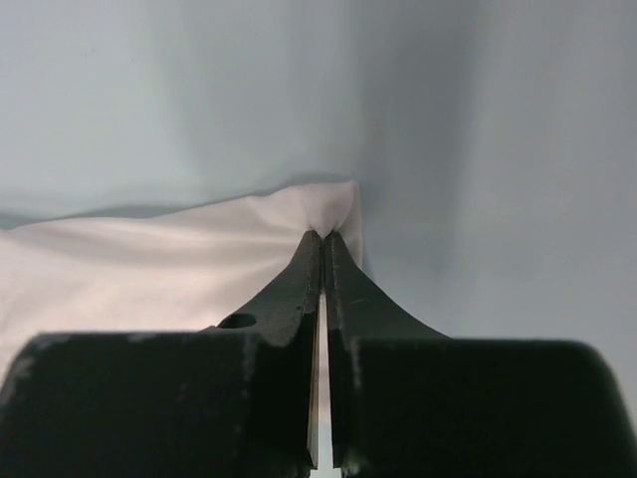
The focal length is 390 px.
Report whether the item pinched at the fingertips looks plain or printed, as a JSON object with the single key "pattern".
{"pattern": "plain"}
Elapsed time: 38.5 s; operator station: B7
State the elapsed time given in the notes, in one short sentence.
The elapsed time is 38.5 s.
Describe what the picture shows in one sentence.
Two dark gripper fingers hold a light, pinkish-white piece of fabric above a smooth, pale blue-grey surface.
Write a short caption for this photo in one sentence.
A black gripper pinches the corner of a pale cloth.
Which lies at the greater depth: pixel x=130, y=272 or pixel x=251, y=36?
pixel x=130, y=272
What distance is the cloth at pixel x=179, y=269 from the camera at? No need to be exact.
roughly 193 mm
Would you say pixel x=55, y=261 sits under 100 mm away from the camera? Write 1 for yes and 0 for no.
0
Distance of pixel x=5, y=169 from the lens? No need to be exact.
roughly 177 mm
